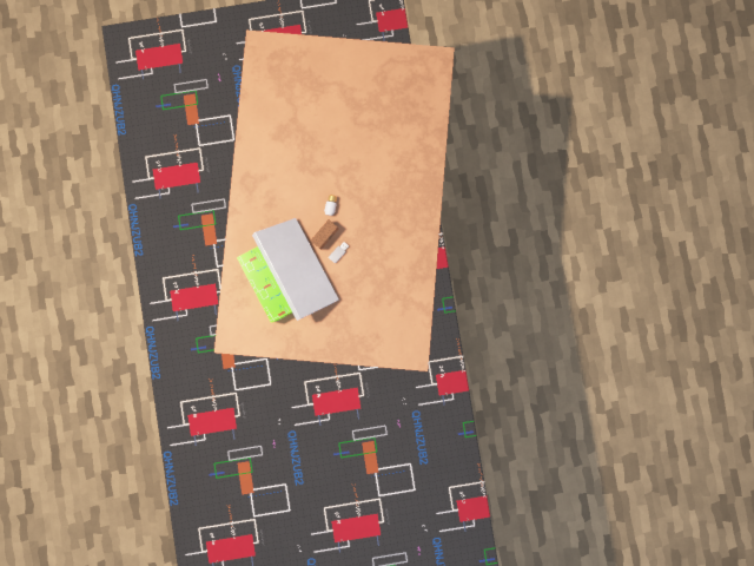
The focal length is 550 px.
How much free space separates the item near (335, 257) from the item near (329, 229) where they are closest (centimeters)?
2.0cm
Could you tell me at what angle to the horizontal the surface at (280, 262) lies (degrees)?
35 deg
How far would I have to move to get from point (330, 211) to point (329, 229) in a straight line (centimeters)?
3.7cm
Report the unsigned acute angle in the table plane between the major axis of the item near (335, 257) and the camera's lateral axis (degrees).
48 deg
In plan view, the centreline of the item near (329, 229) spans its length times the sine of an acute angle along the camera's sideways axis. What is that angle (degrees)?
40 deg
